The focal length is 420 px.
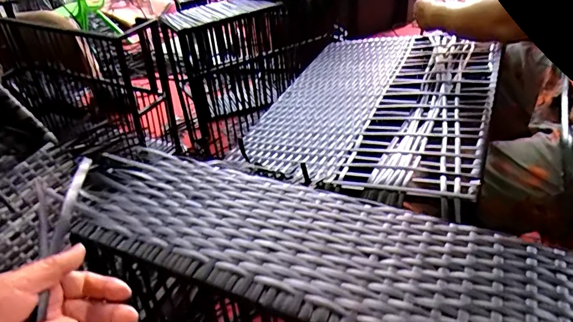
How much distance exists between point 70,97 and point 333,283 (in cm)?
199.4

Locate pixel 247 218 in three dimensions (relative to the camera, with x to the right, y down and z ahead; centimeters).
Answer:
(-4.8, 7.2, 51.9)

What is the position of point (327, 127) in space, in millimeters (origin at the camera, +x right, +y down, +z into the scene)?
(86, -71, 881)

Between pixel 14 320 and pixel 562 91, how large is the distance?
96.0cm

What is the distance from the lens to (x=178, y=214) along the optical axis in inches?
21.24

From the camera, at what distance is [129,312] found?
1.096 ft

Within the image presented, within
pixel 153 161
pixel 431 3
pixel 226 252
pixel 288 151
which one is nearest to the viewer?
pixel 226 252

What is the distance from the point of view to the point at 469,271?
0.43 meters

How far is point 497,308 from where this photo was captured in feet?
1.28

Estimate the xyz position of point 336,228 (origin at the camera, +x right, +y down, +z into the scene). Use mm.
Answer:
(59, 80, 491)

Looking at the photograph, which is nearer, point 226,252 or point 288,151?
point 226,252

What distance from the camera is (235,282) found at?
1.444ft

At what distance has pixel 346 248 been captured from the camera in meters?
0.47

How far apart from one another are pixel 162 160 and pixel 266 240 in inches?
9.59

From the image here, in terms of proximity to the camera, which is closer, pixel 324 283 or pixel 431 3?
pixel 324 283

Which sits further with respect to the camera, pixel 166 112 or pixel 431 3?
pixel 166 112

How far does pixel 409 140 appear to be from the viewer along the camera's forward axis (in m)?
0.77

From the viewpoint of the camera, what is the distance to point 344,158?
0.77 metres

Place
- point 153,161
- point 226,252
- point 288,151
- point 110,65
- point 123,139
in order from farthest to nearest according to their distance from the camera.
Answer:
point 110,65
point 123,139
point 288,151
point 153,161
point 226,252

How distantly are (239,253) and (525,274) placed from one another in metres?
0.30

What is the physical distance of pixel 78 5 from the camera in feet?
8.14

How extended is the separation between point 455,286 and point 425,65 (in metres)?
0.73

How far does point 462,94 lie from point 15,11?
174.2 centimetres
